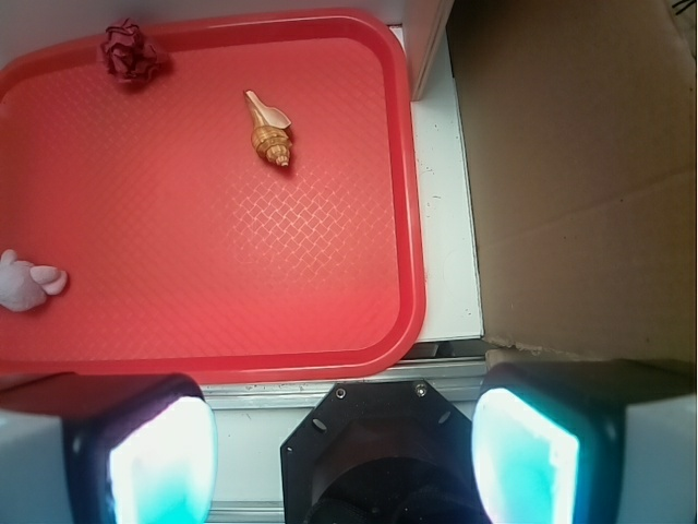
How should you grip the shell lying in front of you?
Gently, around its widest part.

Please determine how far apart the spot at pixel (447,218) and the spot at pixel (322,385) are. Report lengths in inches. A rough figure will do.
7

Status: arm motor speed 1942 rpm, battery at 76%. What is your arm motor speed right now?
My arm motor speed is 1942 rpm.

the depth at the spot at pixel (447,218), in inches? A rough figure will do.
12

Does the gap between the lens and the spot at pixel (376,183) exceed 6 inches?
yes

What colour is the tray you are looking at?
The tray is red.

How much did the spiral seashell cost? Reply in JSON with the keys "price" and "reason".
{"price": null, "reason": "The price can't be told from a photo."}

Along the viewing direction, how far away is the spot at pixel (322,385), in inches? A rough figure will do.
12

